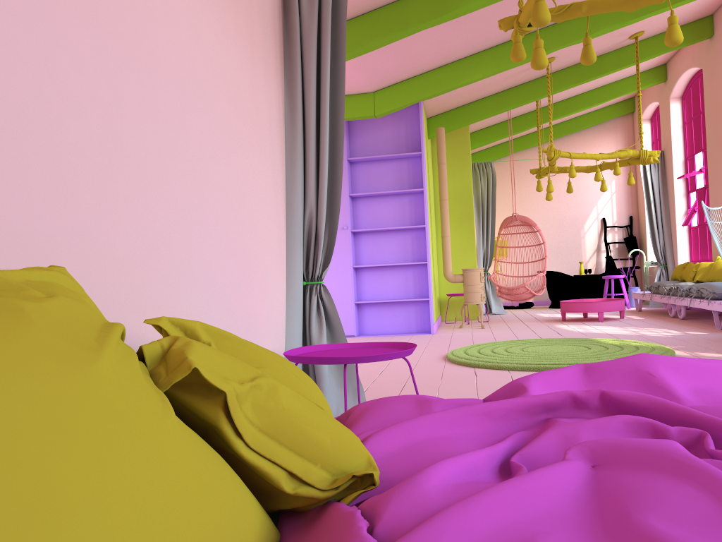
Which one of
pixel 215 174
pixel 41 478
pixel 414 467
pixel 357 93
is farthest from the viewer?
pixel 357 93

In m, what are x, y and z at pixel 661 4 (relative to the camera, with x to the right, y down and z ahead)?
(3.26, -2.96, 6.78)

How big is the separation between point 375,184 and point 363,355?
583 centimetres

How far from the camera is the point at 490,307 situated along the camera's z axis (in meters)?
11.2

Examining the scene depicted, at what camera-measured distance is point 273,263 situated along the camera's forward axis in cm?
323

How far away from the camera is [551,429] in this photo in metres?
1.35

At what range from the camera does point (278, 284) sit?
130 inches

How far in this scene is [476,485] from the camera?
1.12 metres

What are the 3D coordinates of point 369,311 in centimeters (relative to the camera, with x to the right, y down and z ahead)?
(11, 45, 839)

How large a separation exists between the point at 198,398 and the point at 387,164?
24.5 feet

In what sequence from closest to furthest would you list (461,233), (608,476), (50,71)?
(608,476) → (50,71) → (461,233)

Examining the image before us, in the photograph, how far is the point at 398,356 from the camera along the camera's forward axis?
2596mm

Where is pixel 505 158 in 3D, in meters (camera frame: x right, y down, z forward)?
(3.05, -2.52, 13.16)

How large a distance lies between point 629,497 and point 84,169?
1478mm

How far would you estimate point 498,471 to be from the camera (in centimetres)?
128

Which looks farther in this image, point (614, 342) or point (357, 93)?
point (357, 93)

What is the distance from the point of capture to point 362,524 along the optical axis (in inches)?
38.2

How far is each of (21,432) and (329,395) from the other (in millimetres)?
2781

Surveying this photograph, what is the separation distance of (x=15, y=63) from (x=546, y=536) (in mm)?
1452

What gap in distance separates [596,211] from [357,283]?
678 centimetres

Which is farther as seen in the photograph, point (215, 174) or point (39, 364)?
point (215, 174)

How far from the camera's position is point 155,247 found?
201cm

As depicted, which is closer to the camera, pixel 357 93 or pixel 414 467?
pixel 414 467
